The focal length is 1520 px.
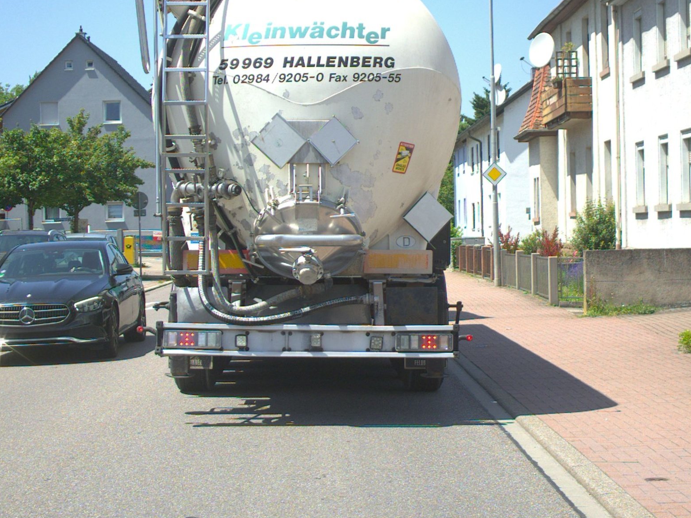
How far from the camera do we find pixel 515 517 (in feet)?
26.8

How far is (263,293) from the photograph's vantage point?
40.0ft

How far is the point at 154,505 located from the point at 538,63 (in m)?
37.3

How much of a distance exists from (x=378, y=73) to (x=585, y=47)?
1234 inches

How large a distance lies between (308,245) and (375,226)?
827 millimetres

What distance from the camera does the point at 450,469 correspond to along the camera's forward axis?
9.80 metres

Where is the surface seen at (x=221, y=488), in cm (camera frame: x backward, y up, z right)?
(-902, -135, -73)

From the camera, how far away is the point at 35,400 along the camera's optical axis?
14131mm

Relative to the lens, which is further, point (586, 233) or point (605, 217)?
point (586, 233)

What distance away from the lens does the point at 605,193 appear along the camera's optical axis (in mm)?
41268

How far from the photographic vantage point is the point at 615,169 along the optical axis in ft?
128

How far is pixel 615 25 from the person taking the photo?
38.5 m

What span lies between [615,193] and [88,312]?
23.0m

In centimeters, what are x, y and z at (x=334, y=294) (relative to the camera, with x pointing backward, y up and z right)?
(-1186, -27, -8)

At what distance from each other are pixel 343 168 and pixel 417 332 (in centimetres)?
135

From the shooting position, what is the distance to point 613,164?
3901 centimetres

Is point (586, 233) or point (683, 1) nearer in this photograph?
point (683, 1)

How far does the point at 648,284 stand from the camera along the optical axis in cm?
2409

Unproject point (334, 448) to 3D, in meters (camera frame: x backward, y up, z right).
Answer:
(-10.80, -1.33, -0.08)

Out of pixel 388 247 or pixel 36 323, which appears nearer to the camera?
pixel 388 247

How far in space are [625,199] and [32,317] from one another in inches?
900

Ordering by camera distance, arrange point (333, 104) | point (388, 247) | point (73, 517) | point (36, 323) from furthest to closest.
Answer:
1. point (36, 323)
2. point (388, 247)
3. point (333, 104)
4. point (73, 517)

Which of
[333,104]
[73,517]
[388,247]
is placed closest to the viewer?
[73,517]
